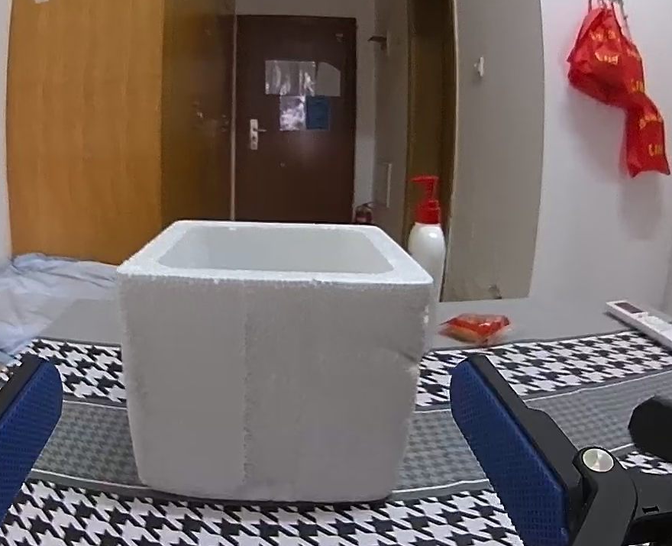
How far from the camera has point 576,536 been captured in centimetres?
5.9

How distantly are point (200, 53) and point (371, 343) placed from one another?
2.153 m

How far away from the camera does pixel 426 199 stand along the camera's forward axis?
0.519 meters

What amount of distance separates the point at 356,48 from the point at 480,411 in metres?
4.098

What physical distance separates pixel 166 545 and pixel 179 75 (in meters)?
1.680

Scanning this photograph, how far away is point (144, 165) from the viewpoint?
4.567ft

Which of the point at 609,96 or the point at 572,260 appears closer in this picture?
the point at 609,96

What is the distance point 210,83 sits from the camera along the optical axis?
2433 millimetres

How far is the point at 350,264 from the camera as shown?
1.315ft

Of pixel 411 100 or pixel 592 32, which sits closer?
pixel 592 32

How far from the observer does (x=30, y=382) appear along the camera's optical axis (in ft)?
0.280

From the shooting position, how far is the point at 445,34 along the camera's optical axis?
239.6 centimetres

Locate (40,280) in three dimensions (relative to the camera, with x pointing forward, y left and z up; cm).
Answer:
(128.3, 92.8, -4.5)

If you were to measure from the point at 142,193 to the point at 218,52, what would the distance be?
1.734 metres

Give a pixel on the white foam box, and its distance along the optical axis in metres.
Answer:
[269, 361], 0.259 metres

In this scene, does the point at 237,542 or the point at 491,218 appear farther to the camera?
the point at 491,218

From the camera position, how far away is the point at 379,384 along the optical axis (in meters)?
0.272

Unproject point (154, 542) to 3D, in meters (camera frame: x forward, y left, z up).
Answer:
(0.241, 0.102, -0.171)
